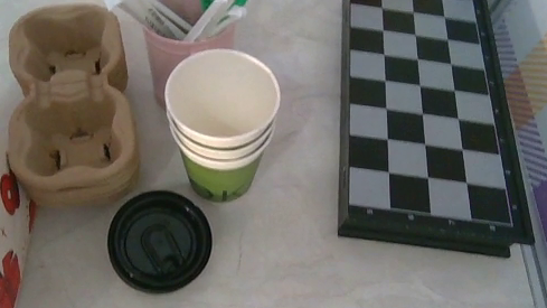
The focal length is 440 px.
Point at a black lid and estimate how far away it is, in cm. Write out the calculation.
Position in the image: (159, 234)
Edge pixels: (109, 249), (210, 234)
Span in pixels = √((210 − 109)² + (249 − 234)²) = 102 px
True span ≈ 8.9 cm
Depth = focal length × true span / span in pixels = 440 × 8.9 / 102 = 38.4 cm
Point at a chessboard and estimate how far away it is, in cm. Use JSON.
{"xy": [430, 168], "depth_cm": 44.5}
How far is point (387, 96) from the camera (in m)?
0.483
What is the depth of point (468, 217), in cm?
42.3
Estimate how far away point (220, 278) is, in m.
0.419
